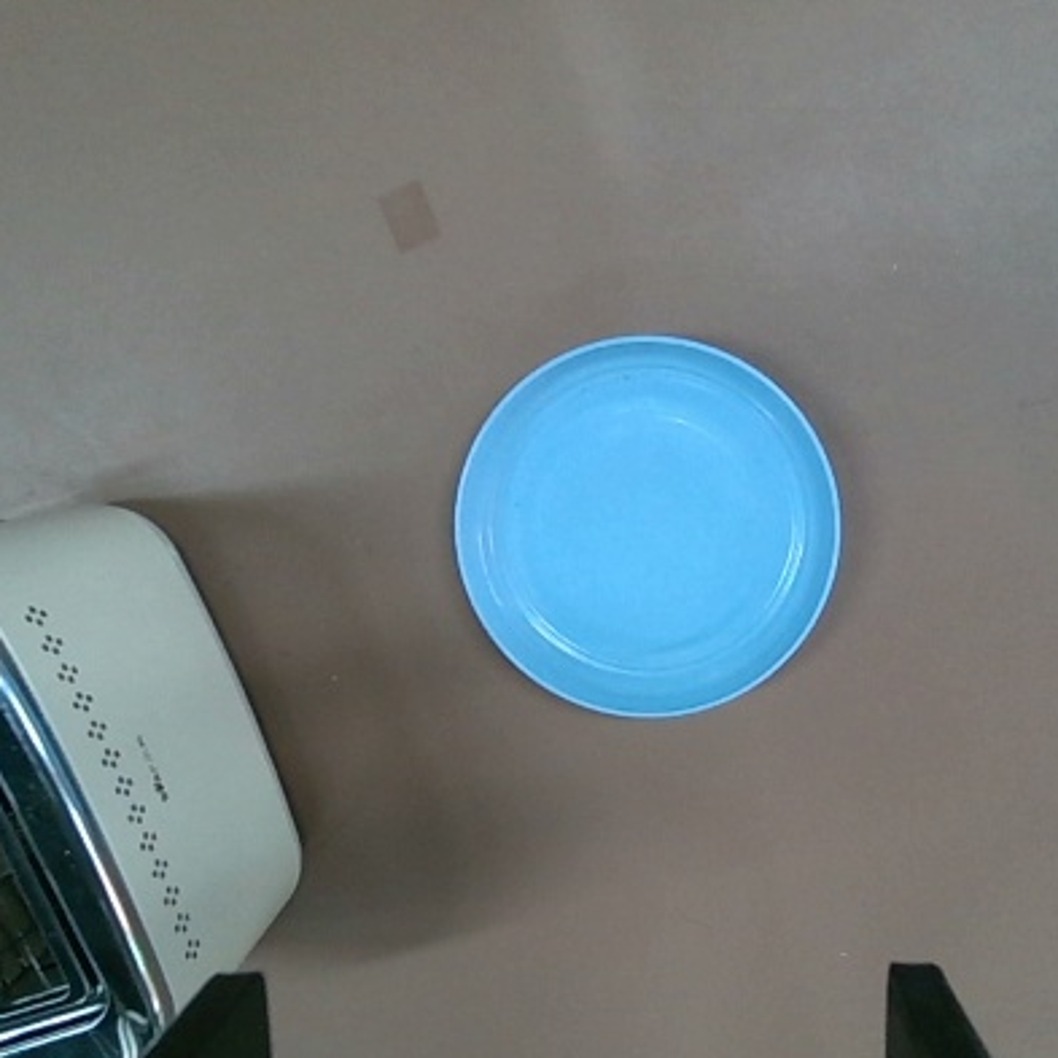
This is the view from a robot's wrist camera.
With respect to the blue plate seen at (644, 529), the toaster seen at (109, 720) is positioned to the left in the frame.
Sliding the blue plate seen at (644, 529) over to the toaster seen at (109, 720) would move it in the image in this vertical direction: down.
